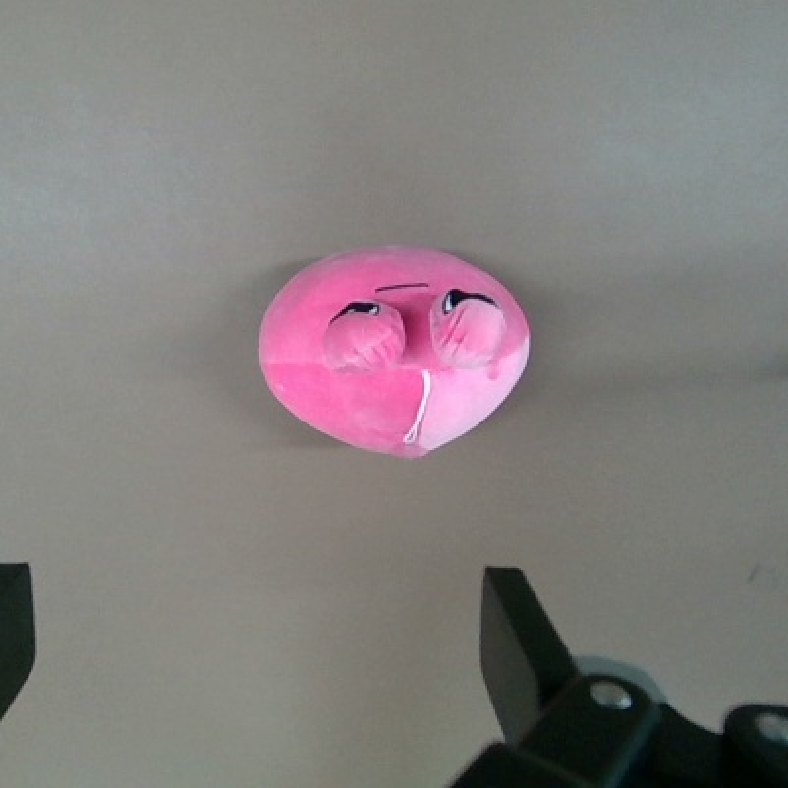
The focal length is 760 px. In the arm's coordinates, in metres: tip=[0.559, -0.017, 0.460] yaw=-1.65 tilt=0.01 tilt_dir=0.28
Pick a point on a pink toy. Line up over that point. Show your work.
Pink toy: pixel (392, 346)
Going straight down, the gripper lands at: (292, 374)
Gap right in the image ≈ 0.060 m
Gap up in the image ≈ 0.025 m
Image right, in the arm's axes = (cos(yaw), sin(yaw)) = (cos(-1.65), sin(-1.65)) = (-0.079, -0.997)
Image up, in the arm's axes = (-sin(yaw), cos(yaw)) = (0.997, -0.079)
Move = gap right × image right + gap up × image up = 0.060 × (-0.079, -0.997) + 0.025 × (0.997, -0.079) = (0.020, -0.062) m
Goal = tip + move = (0.559, -0.017) + (0.020, -0.062) = (0.579, -0.079) m
Length of the move = √(0.020² + (-0.062)²) = 0.065 m
Lined up already (within 0.02 m)? 0.065 ≥ 0.02, so no
